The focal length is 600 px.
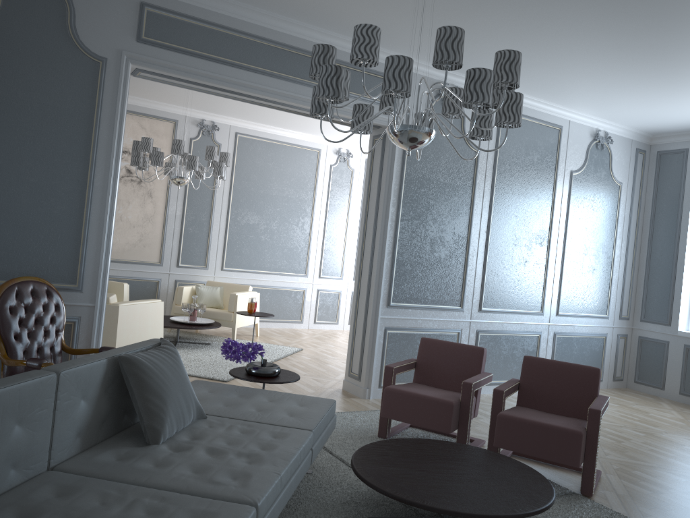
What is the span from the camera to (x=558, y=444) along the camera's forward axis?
10.2ft

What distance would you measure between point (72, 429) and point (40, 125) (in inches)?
86.1

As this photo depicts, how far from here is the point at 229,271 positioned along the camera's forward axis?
7.96 m

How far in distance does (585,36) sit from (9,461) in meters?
3.98

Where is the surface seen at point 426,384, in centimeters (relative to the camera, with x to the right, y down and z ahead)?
(54, 90, 398)

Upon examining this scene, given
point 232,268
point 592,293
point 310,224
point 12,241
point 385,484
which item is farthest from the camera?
point 310,224

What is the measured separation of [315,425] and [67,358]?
6.06ft

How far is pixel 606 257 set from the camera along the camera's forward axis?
20.4 ft

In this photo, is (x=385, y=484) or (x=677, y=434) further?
(x=677, y=434)

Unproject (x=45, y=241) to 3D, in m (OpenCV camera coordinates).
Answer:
(-1.78, -0.04, 3.55)

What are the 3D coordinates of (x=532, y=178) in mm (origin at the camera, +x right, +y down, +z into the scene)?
(1765, -659, 5619)

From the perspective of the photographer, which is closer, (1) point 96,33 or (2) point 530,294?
(1) point 96,33

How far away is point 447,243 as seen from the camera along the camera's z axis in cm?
512

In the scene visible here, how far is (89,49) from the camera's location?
362 centimetres

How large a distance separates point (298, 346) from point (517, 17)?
4.45 meters

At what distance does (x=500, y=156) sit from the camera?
17.7ft

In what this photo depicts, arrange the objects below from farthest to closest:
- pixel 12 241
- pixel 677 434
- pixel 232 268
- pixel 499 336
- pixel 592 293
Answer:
pixel 232 268, pixel 592 293, pixel 499 336, pixel 677 434, pixel 12 241

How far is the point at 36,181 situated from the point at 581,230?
192 inches

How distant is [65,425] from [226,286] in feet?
18.0

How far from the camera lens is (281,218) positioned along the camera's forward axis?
830 centimetres

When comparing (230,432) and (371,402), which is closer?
(230,432)

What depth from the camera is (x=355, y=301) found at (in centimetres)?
501

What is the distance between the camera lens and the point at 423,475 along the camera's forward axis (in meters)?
2.53
